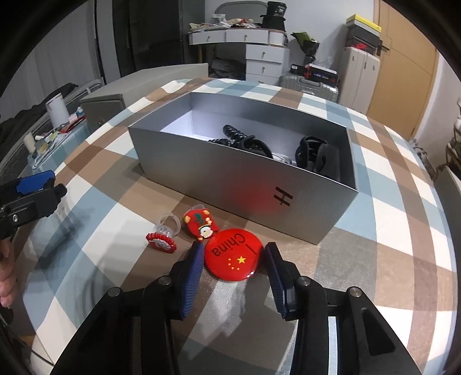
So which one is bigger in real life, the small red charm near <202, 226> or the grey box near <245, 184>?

The grey box.

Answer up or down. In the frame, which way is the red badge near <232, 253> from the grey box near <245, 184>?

Down.

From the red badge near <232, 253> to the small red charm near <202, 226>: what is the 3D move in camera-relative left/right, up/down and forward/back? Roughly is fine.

Left: 22 mm; up: 18 mm; forward: 6 mm.

